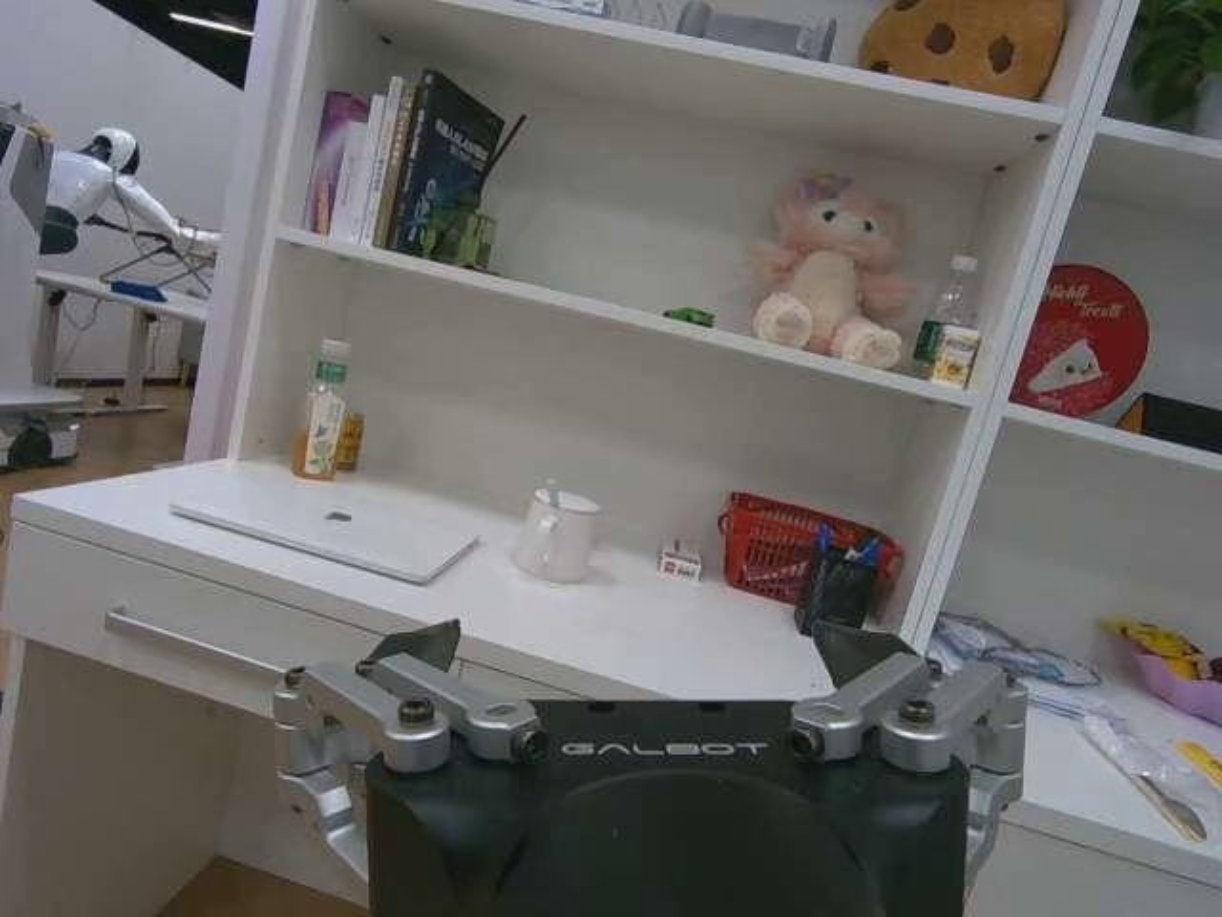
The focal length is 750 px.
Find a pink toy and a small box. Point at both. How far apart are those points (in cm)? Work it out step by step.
Pink toy: at (833, 285), depth ≈ 104.4 cm
Small box: at (676, 554), depth ≈ 109.0 cm
Difference in the image plane ≈ 43.9 cm
Depth difference = 109.0 − 104.4 = 4.6 cm
Straight-line distance = √(difference in the image plane² + depth difference²) = √(43.9² + 4.6²) = 44.1 cm
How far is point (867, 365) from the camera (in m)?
0.98
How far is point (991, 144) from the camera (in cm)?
98.4
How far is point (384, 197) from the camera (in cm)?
106.0
